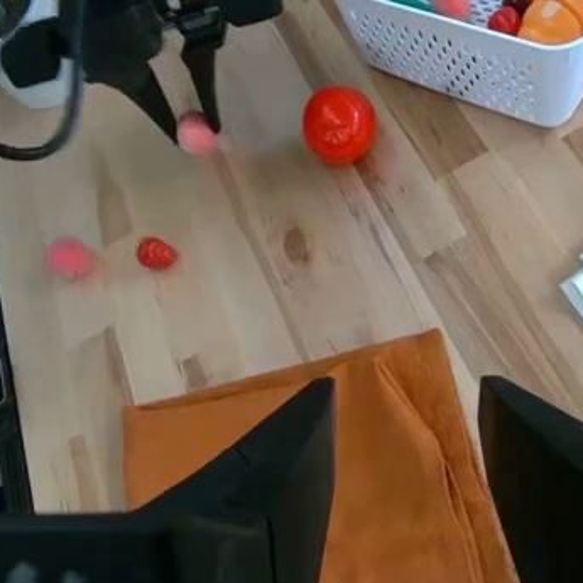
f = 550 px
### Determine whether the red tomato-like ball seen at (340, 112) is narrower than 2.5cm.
no

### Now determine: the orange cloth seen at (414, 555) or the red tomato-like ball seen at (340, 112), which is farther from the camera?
the red tomato-like ball

